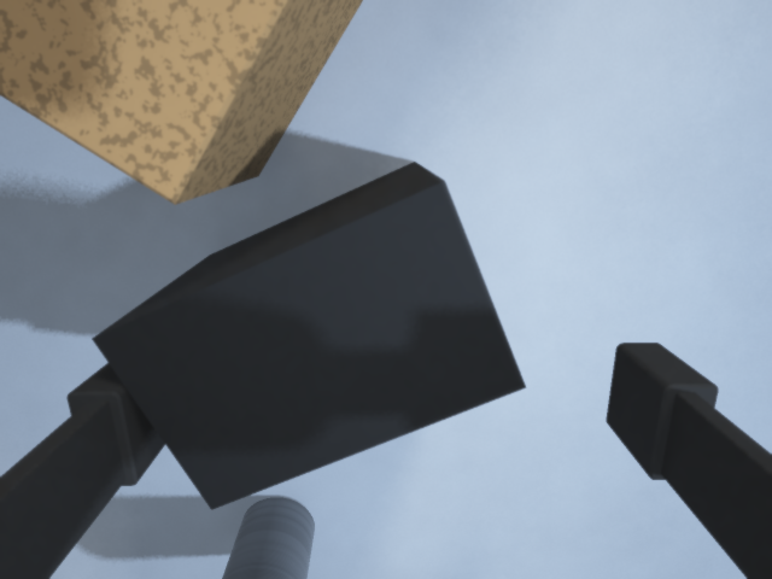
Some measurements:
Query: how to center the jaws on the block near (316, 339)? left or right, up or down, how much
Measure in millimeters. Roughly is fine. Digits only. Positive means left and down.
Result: (15, -20)
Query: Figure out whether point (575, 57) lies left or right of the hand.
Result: right
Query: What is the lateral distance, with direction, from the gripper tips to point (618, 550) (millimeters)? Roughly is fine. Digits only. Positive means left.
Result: -97
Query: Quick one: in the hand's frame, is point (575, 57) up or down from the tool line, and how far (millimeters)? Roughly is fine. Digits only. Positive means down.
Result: -81
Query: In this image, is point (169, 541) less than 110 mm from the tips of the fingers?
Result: No
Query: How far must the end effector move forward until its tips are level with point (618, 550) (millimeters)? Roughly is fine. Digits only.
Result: 54
